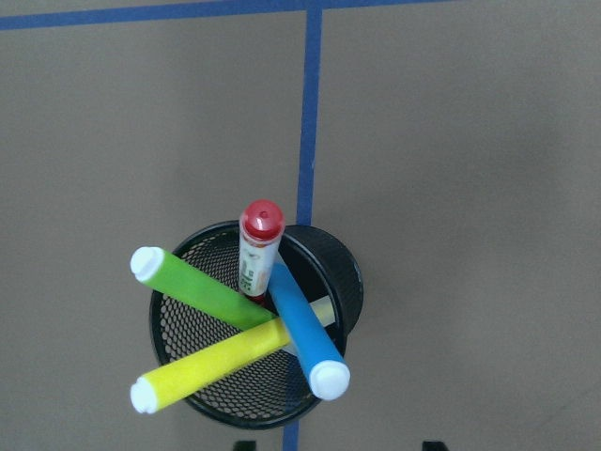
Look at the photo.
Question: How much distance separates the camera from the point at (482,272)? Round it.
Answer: 25 cm

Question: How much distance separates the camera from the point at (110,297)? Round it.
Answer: 31 cm

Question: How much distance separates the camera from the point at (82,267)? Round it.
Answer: 32 cm

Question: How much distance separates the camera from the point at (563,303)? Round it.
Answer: 24 cm

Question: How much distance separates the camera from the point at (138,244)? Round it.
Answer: 31 cm

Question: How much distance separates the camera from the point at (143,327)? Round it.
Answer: 31 cm

